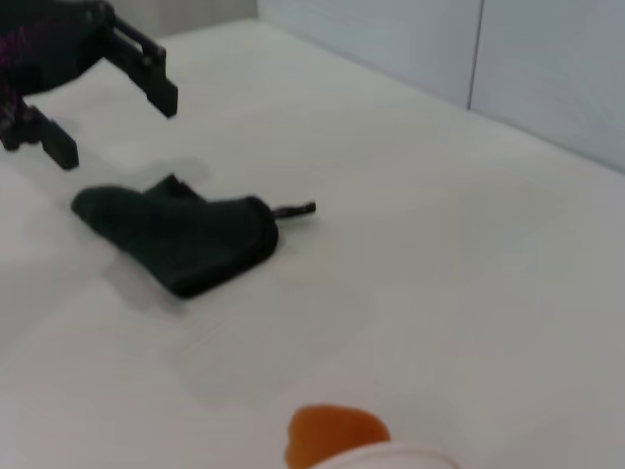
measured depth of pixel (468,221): 44.6 cm
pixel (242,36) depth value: 79.2 cm
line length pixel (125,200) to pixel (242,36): 43.2 cm
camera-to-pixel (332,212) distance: 45.9 cm
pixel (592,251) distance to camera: 41.4 cm
